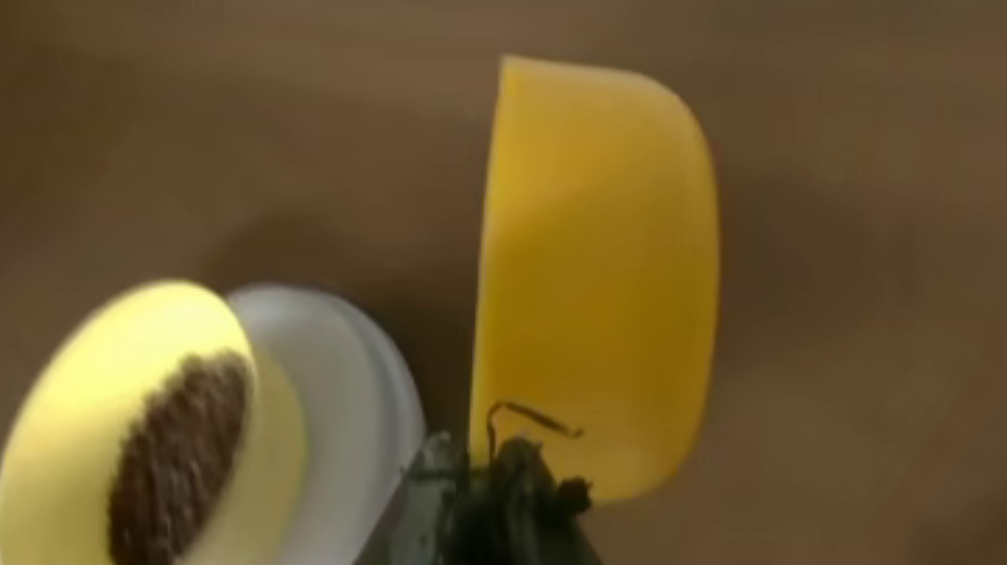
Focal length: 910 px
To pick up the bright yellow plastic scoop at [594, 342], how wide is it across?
2.9 cm
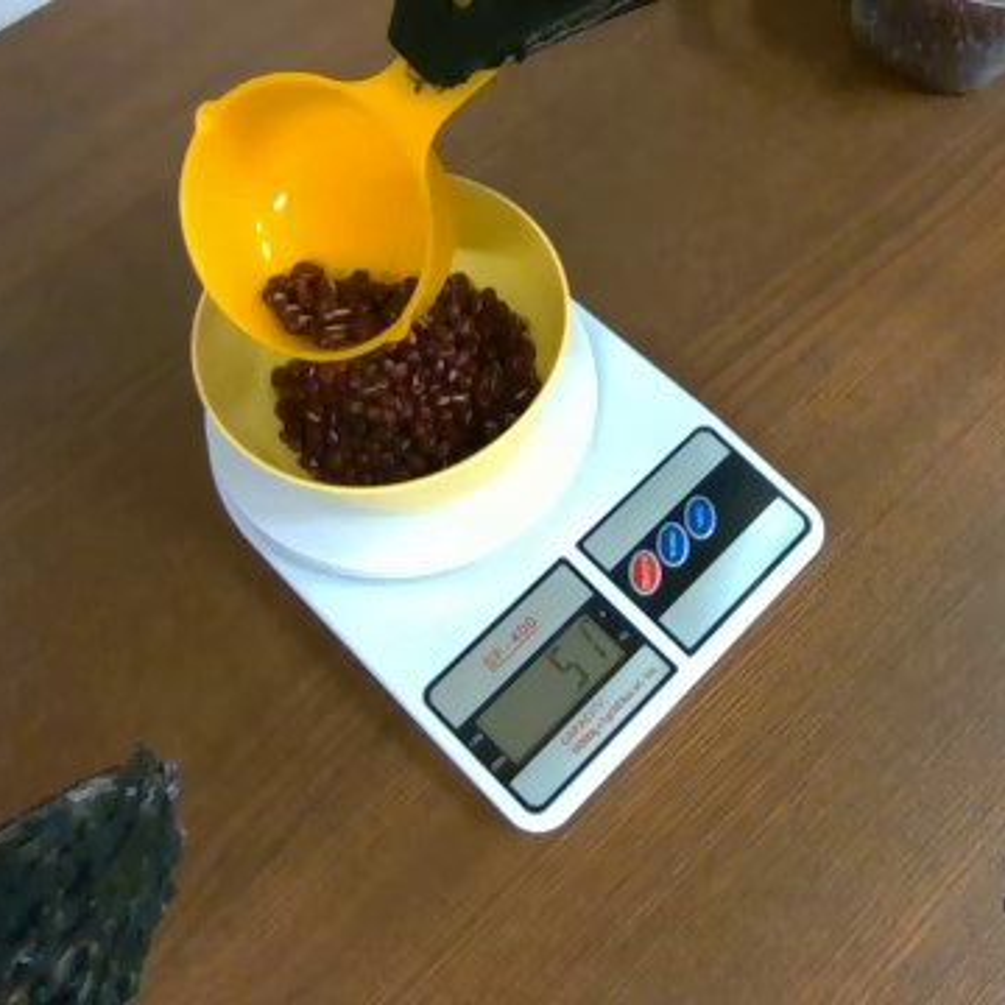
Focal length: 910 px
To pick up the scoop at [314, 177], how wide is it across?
6.2 cm
